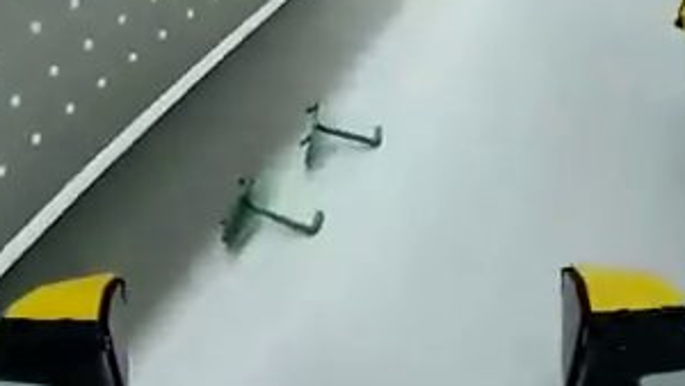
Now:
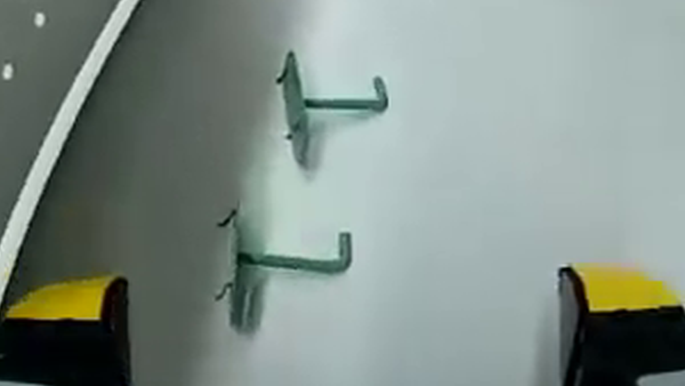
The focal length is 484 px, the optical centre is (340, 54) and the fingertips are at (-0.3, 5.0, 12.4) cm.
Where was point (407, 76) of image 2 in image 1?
[404, 129]
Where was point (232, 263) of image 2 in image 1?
[238, 206]
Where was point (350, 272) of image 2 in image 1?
[319, 235]
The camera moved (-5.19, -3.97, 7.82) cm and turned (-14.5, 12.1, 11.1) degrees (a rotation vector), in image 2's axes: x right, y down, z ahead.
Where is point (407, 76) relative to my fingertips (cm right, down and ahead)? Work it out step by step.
Same point in image 1: (404, 129)
Lens distortion: small
With the camera's turn undone = (404, 129) rotated by (14.5, -12.1, -11.1) degrees = (303, 2)
Disparity in x = 303 - 407 = -104 px
Pixels from centre = 303 - 340 = -37 px
Depth = (focal length * move right - pixels from centre * move ahead) / disparity = (484 * (-5.19) - (-37) * 7.82) / (-104) = (-2511.96 - (-289.34)) / (-104) = -2222.62 / (-104) = 21.4 cm
Right of the camera = (x - centre x) * depth / focal length = (407 - 340) * 21.4 / 484 = 3.0 cm
Down from the camera = (y - centre y) * depth / focal length = (76 - 54) * 21.4 / 484 = 1.0 cm
From the fingertips = (right, down, depth) - fingertips = (3.0, 1.0, 21.4) - (-0.3, 5.0, 12.4) = (3.3, -4.0, 9.0) cm
Between the fingers? no
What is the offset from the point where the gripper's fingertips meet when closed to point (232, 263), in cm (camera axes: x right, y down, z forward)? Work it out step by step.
Same point in image 1: (238, 206)
Lens distortion: large, but it has little effect on this depth
With the camera's turn undone = (238, 206) rotated by (14.5, -12.1, -11.1) degrees = (154, 111)
Disparity in y = 111 - 263 = -152 px
Pixels from centre = 111 - 54 = 57 px
Depth = (focal length * move down - pixels from centre * move ahead) / disparity = (484 * (-3.97) - 57 * 7.82) / (-152) = (-1921.48 - 445.74) / (-152) = -2367.22 / (-152) = 15.6 cm
Right of the camera ≈ -3.8 cm
Down from the camera ≈ 7.4 cm
From the fingertips = (right, down, depth) - fingertips = (-3.8, 7.4, 15.6) - (-0.3, 5.0, 12.4) = (-3.5, 2.4, 3.2) cm
Between the fingers? no
